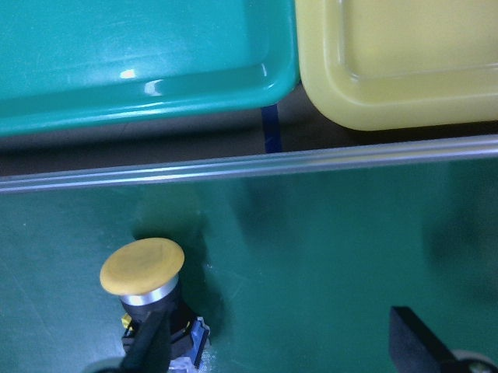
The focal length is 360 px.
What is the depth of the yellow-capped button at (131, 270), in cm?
16.6
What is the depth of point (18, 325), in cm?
21.9
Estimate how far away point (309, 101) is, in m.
0.216
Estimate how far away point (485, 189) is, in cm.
15.4
